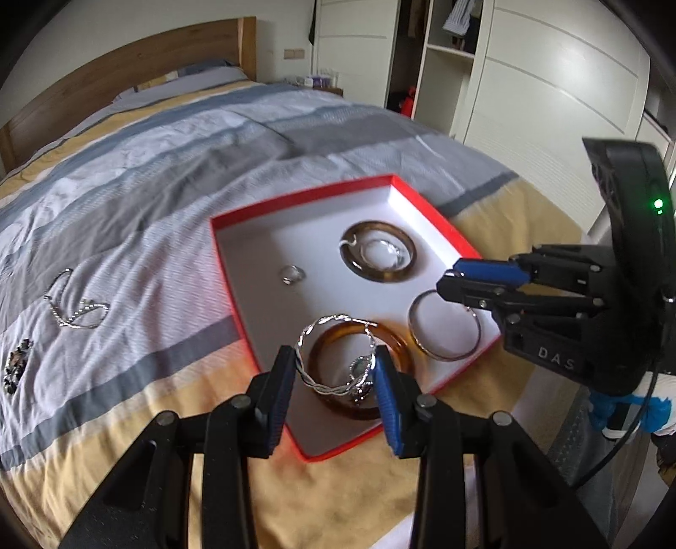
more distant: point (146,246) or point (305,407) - point (146,246)
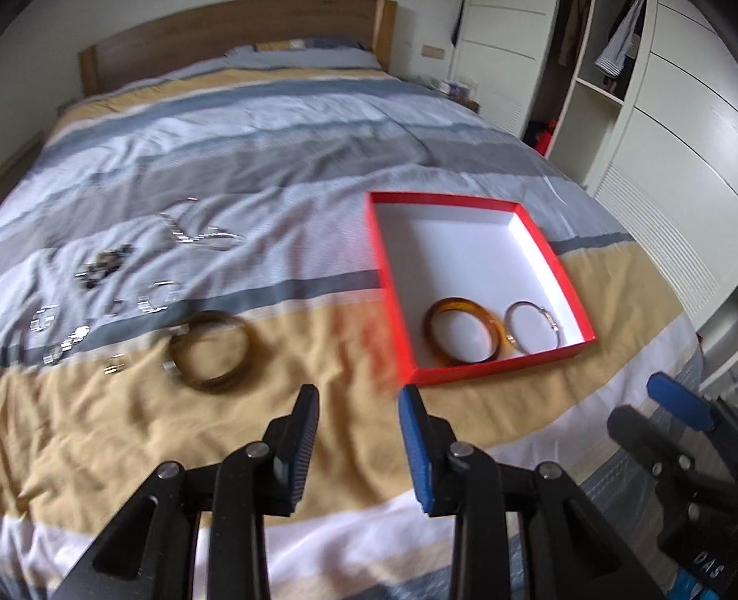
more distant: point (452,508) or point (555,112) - point (555,112)
